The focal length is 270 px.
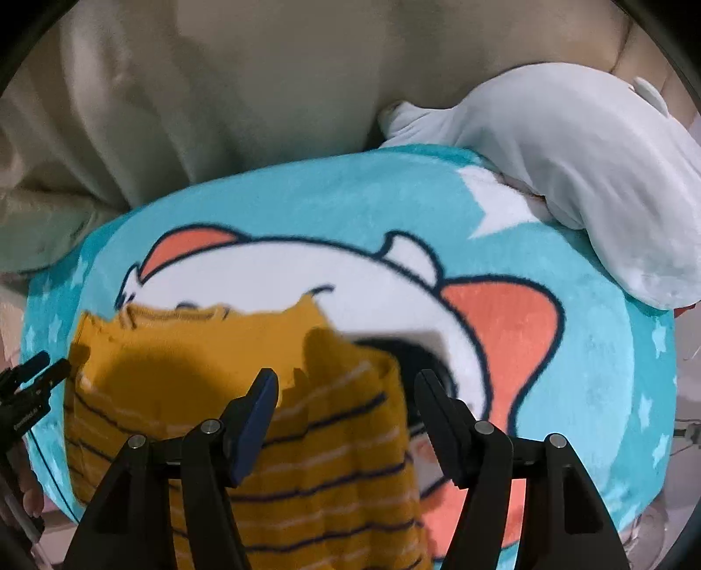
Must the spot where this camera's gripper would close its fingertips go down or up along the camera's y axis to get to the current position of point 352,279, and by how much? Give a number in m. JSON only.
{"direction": "up", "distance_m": 0.054}

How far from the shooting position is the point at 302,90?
0.19 meters

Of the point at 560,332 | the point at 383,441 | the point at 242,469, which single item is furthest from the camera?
the point at 560,332

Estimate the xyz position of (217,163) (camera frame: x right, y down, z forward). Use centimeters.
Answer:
(-15.7, -17.1, 27.4)

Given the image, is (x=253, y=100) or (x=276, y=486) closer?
(x=276, y=486)

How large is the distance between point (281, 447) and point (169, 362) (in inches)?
4.51

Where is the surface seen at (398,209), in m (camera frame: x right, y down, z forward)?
(0.047, -0.079, 0.219)

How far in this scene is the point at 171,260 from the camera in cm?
22.5

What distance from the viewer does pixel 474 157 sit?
0.22m

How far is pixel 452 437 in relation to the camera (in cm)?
7.0

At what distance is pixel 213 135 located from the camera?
0.23 metres

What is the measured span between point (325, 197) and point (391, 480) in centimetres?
22.4

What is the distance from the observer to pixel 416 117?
24.7cm

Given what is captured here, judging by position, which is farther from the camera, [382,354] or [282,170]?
[282,170]

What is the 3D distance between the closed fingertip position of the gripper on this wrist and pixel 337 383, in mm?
33

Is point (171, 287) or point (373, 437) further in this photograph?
point (171, 287)

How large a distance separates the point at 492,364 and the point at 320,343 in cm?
12.8

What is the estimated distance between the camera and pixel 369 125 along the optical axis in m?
0.26

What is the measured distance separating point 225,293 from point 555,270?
0.948 feet

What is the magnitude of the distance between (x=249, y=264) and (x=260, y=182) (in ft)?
0.30

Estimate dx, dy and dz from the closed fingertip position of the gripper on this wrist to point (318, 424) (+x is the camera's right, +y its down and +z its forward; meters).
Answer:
(-0.017, 0.039, 0.025)

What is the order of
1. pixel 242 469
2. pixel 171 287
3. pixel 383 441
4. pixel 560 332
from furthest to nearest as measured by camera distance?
pixel 171 287, pixel 560 332, pixel 383 441, pixel 242 469

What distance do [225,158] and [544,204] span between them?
1.172 feet

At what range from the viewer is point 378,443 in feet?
0.46

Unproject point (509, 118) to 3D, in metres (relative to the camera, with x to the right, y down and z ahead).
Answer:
(0.141, -0.157, 0.157)

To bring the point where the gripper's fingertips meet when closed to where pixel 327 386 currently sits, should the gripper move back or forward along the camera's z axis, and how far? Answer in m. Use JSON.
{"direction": "forward", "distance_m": 0.032}

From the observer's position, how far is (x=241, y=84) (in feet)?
0.57
